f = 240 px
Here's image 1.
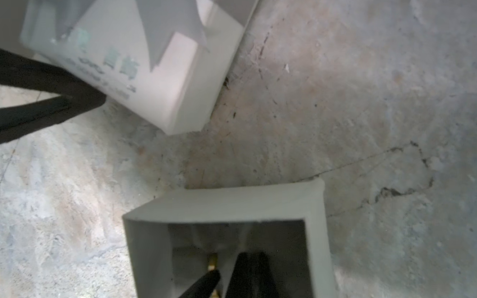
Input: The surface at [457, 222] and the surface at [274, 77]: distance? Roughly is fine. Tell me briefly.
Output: Approximately 9cm.
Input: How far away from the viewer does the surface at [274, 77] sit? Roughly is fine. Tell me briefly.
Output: About 11cm.
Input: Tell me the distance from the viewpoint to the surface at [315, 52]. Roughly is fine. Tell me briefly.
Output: Estimated at 10cm.
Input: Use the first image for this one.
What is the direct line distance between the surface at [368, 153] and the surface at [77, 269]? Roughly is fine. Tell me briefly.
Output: ~18cm
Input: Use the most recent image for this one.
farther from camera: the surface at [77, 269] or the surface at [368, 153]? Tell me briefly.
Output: Probably the surface at [77, 269].
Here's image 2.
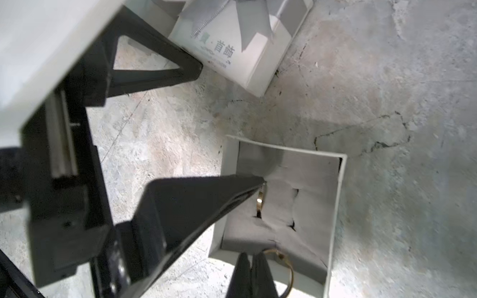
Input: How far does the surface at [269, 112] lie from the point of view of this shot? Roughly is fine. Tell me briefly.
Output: It's 18cm away.
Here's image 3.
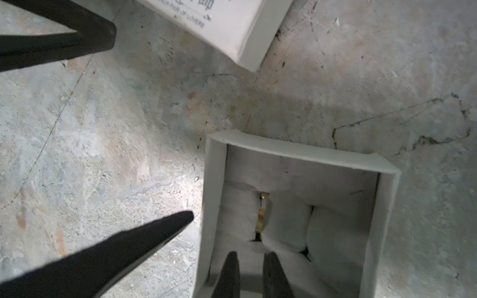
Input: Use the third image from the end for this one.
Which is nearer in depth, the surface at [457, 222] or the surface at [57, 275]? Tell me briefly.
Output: The surface at [457, 222] is closest.
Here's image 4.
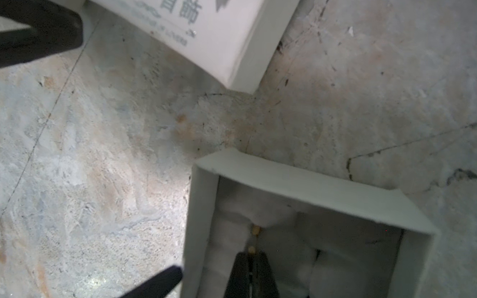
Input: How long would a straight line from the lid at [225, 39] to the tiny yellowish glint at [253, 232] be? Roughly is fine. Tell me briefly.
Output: It's about 7cm.
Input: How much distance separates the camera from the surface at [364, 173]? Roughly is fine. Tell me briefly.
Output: That's 10cm.
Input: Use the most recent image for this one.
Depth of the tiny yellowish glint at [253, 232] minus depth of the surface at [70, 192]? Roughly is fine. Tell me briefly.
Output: Something like -5cm.
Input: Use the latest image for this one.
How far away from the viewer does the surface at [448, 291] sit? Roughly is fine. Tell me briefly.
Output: It's roughly 9cm from the lens.
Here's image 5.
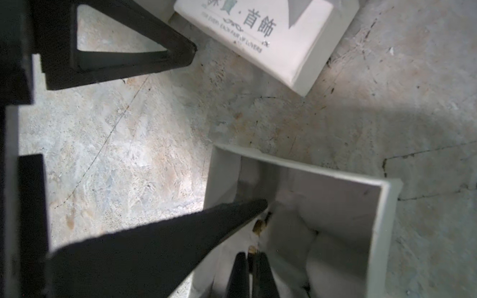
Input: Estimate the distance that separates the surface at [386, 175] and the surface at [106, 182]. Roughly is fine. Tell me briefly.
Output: 19cm or so.
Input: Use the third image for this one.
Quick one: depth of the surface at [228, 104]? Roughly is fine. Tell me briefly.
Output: Roughly 13cm.
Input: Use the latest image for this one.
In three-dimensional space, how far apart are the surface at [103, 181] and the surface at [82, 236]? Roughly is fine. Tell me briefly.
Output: Looks like 5cm.
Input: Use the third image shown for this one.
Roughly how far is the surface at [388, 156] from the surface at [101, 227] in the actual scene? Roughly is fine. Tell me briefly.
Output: The distance is about 18cm.
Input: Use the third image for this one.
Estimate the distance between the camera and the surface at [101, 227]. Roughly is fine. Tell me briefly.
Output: Looks like 17cm.
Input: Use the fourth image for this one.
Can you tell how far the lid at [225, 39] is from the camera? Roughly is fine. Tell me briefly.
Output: The depth is 7cm.
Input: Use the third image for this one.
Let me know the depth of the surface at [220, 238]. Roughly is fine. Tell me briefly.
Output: It's about 12cm away.
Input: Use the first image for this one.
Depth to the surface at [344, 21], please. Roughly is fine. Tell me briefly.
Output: Roughly 10cm.
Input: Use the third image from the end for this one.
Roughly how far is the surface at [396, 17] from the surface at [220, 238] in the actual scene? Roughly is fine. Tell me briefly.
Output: That's roughly 12cm.
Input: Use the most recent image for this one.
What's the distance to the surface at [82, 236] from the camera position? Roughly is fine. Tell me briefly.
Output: Its depth is about 20cm.
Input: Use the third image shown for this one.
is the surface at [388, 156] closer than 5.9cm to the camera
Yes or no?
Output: No
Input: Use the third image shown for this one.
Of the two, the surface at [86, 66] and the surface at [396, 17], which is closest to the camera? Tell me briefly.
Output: The surface at [396, 17] is nearer the lens.
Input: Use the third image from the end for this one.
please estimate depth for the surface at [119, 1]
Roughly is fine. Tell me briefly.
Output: Close to 15cm.
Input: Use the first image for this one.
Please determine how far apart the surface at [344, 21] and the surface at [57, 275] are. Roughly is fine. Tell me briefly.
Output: ~21cm
